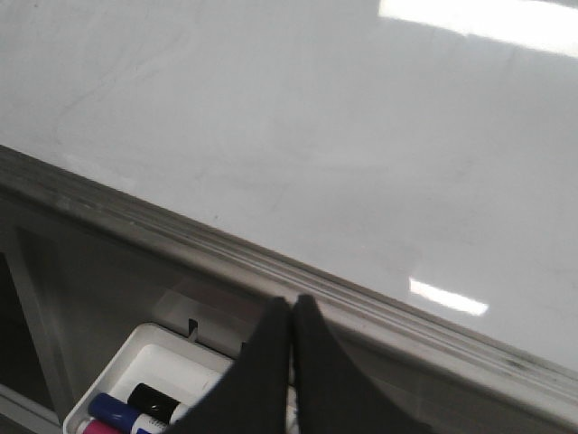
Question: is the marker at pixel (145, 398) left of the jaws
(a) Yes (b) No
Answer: (a) Yes

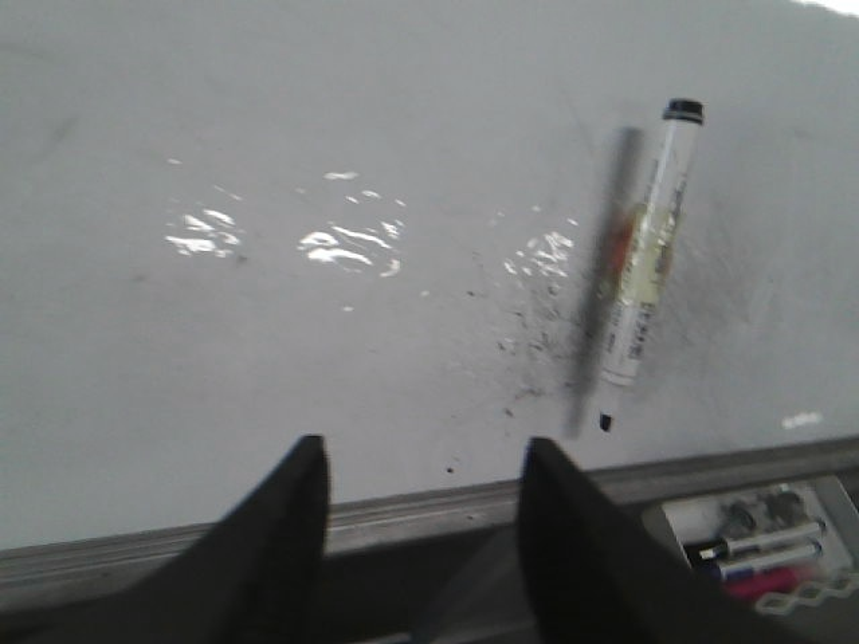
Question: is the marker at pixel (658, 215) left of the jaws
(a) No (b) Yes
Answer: (a) No

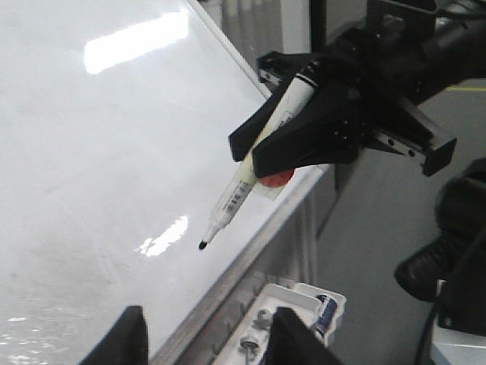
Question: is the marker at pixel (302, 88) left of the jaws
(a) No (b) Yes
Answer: (a) No

